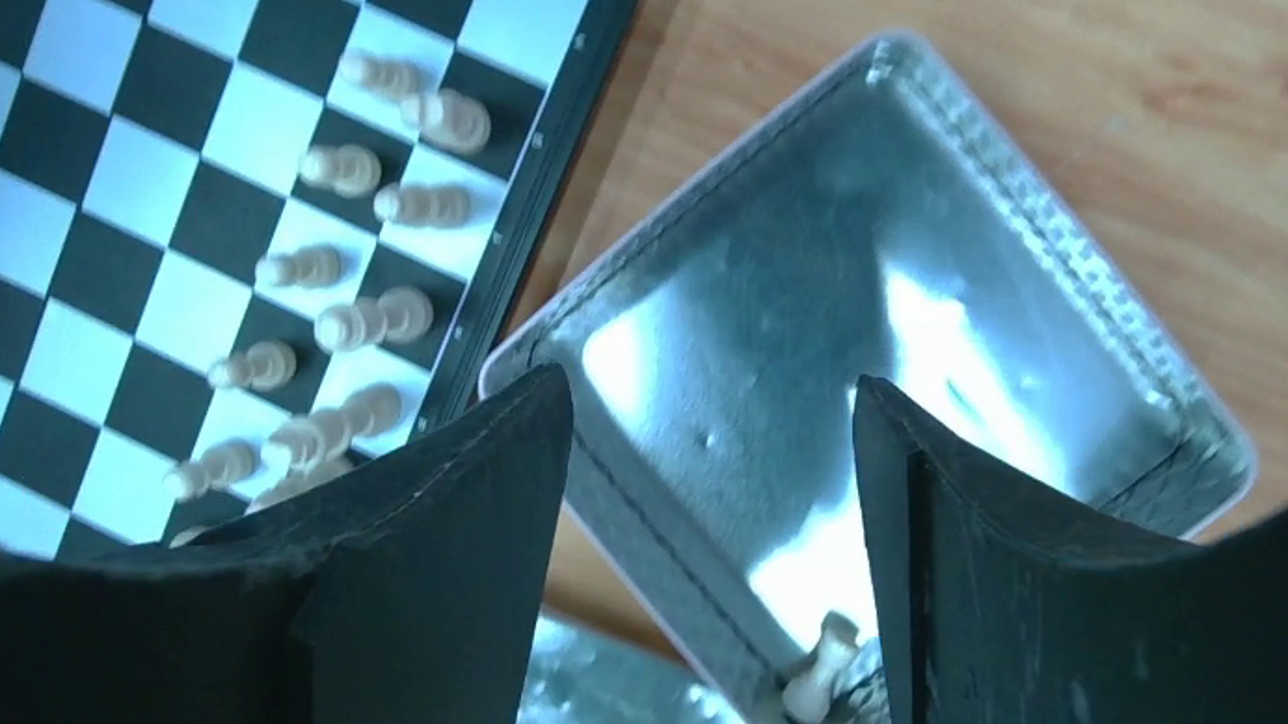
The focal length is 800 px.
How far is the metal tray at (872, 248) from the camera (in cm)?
27.1
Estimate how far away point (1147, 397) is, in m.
0.274
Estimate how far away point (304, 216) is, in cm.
27.5
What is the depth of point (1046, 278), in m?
0.274
